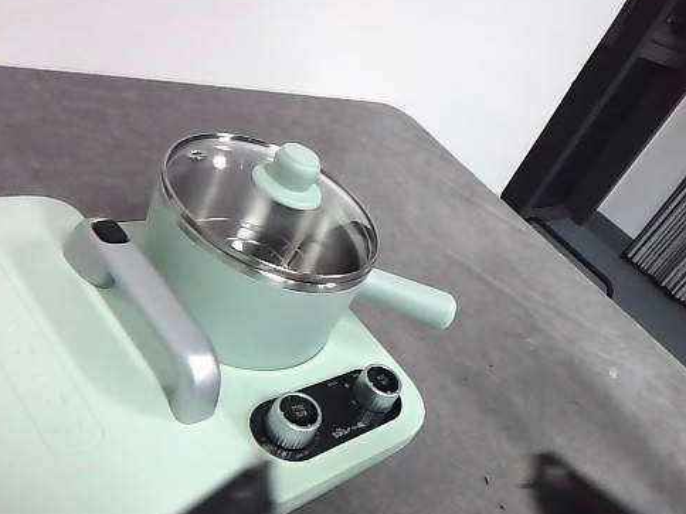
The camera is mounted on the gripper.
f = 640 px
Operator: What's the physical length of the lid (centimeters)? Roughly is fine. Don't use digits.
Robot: Fifteen centimetres.
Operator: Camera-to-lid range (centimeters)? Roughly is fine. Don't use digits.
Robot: Forty-three centimetres.
